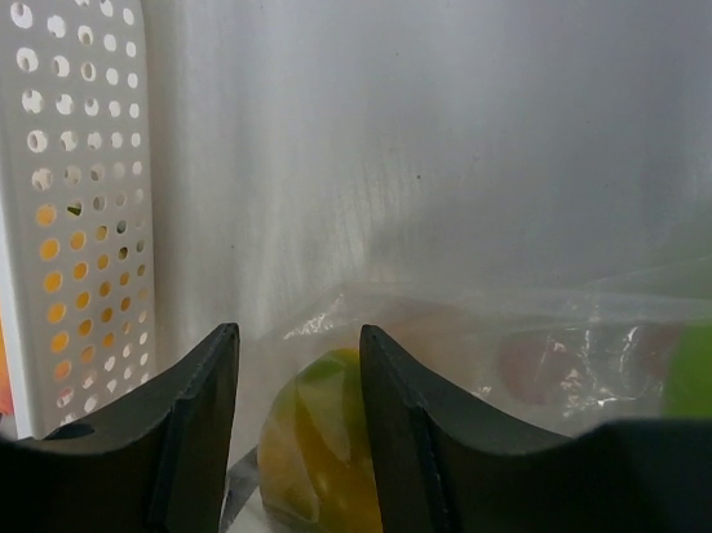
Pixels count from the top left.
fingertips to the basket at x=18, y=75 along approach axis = 5.0 centimetres
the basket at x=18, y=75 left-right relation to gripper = left
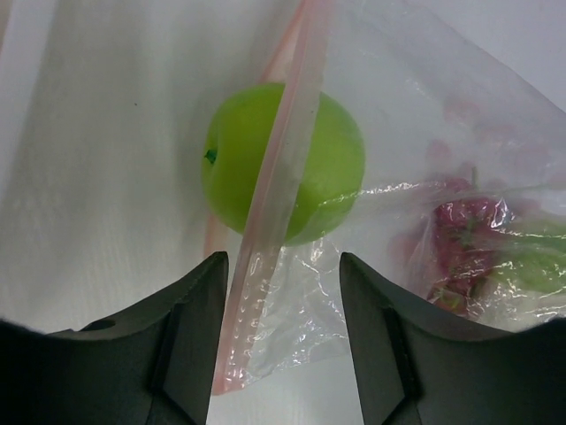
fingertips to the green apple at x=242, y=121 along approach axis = 4.0 centimetres
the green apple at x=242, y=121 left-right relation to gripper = left
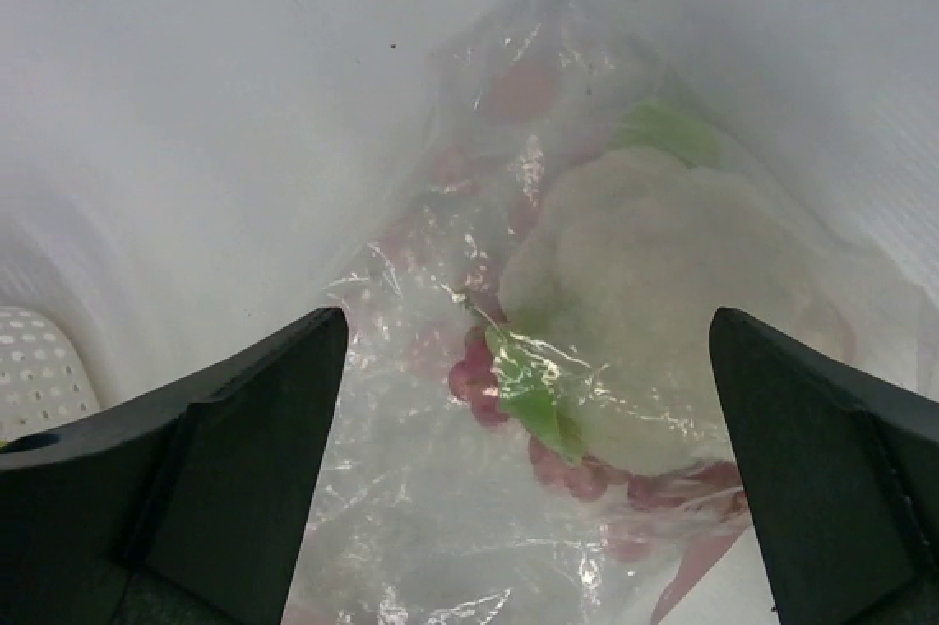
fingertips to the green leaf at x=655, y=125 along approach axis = 12.7 centimetres
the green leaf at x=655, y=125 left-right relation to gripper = right
